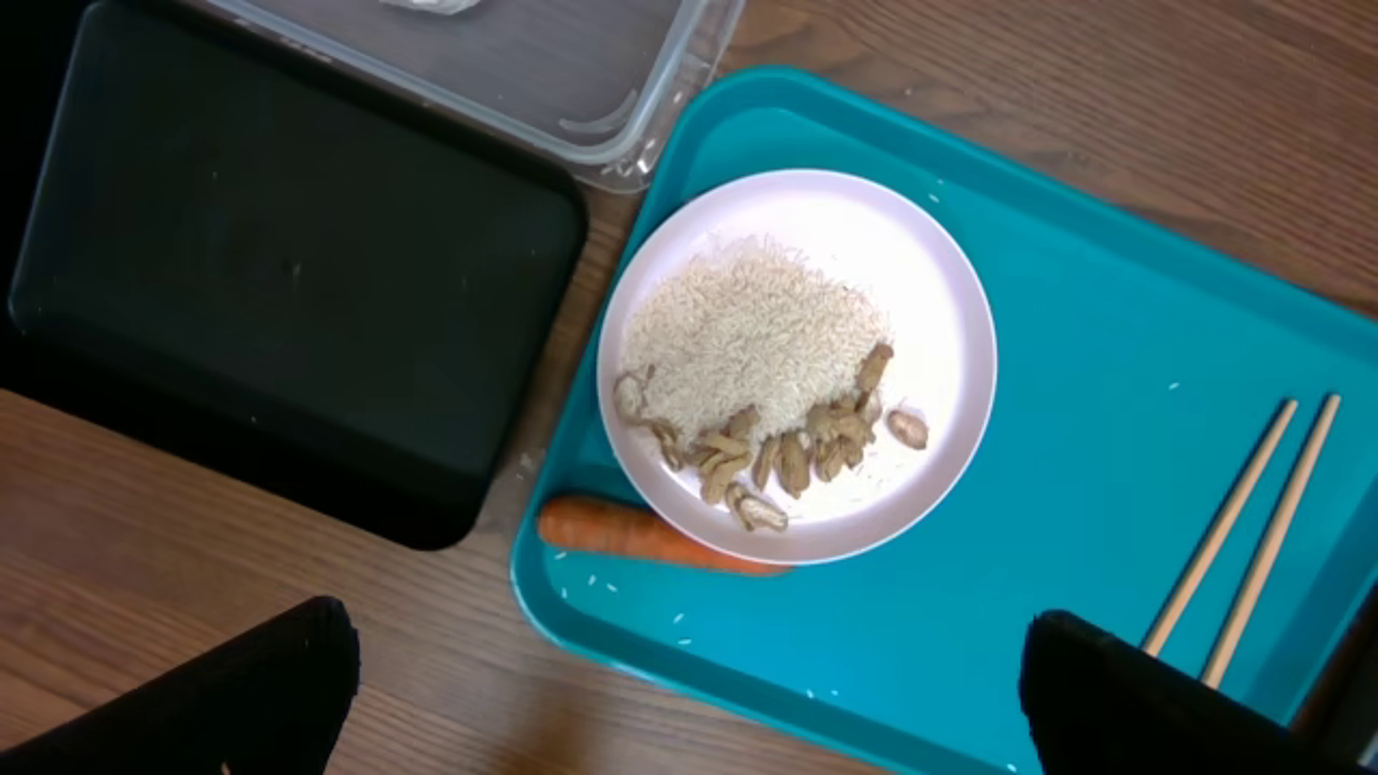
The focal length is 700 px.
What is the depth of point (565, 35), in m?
0.319
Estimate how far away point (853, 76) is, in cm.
32.5
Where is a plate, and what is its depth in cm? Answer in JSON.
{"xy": [858, 233], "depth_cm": 32.8}
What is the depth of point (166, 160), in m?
0.328
